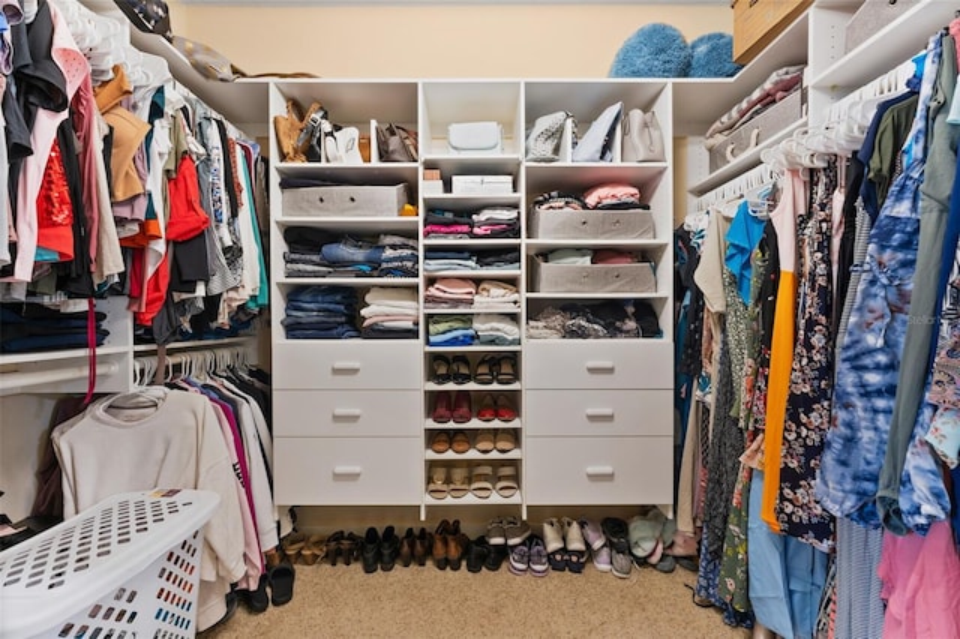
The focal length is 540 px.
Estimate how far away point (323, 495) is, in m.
2.25
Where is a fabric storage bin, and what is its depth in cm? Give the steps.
Location: (591, 224)
Opposite edges: (530, 224), (653, 224)
Apparent size = 653 - 530 = 123 px
Physical size ~ 52.1 cm
Distance from the camera = focal length * physical size / apparent size = 540 * 52.1 / 123 = 228.7 cm
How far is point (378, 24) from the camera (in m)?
2.59
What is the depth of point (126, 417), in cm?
178.0
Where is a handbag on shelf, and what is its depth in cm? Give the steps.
Location: (294, 131)
Opposite edges: (288, 161), (296, 101)
Apparent size = sqrt((296 - 288)**2 + (161 - 101)**2) = 61 px
Physical size ~ 25.7 cm
Distance from the camera = focal length * physical size / apparent size = 540 * 25.7 / 61 = 227.5 cm
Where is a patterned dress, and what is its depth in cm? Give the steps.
Location: (809, 377)
Opposite edges: (803, 539), (833, 161)
Apparent size = sqrt((833 - 803)**2 + (539 - 161)**2) = 379 px
Physical size ~ 107.1 cm
Distance from the camera = focal length * physical size / apparent size = 540 * 107.1 / 379 = 152.6 cm
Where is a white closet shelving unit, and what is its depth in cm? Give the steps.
Location: (555, 383)
Opposite edges: (468, 503), (486, 80)
Apparent size = sqrt((486 - 468)**2 + (503 - 80)**2) = 423 px
Physical size ~ 178.6 cm
Distance from the camera = focal length * physical size / apparent size = 540 * 178.6 / 423 = 228.0 cm
